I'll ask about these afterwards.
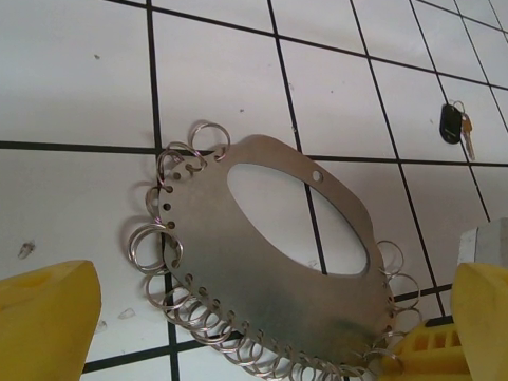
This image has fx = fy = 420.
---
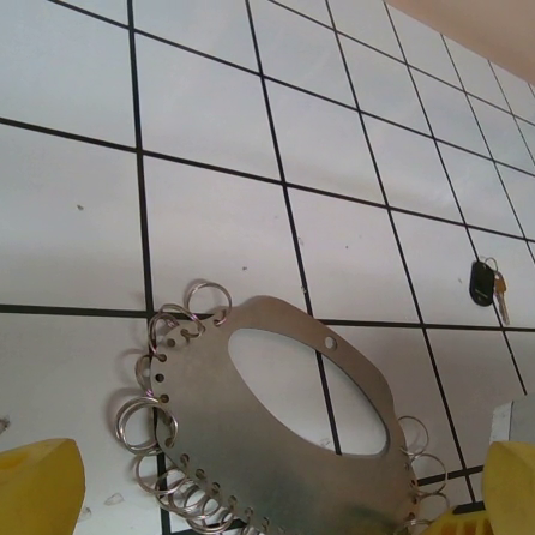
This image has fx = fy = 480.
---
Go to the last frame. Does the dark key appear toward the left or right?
right
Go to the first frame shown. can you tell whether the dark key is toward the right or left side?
right
